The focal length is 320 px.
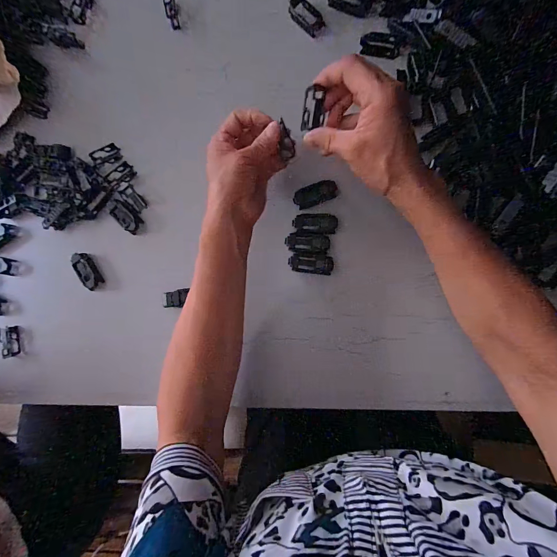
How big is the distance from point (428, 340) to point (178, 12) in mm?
515

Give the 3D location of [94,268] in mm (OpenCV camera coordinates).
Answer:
(-234, -12, 398)

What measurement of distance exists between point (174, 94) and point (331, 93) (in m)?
0.23

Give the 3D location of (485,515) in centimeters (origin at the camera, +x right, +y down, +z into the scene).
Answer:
(13.4, 15.4, 20.6)

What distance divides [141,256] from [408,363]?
0.35 metres

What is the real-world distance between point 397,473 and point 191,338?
0.21m

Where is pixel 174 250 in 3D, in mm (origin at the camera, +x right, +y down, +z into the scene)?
(-137, -36, 414)

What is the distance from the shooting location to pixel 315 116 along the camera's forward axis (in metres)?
0.30

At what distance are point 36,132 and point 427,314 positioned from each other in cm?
55.4

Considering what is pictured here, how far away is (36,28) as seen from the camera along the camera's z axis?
0.42 metres

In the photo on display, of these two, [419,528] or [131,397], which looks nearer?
[419,528]

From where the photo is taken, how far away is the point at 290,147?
338mm

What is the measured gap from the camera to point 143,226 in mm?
404

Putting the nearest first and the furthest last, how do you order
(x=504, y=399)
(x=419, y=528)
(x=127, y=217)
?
(x=419, y=528), (x=504, y=399), (x=127, y=217)

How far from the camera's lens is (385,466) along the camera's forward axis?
26.8 cm

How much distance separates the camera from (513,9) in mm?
312

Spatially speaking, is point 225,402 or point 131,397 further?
point 131,397

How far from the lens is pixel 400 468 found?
262 millimetres

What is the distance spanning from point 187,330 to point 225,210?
0.12 meters

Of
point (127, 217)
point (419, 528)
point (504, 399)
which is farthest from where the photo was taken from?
point (127, 217)

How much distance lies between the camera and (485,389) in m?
0.32

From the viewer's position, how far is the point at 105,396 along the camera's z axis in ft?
1.29
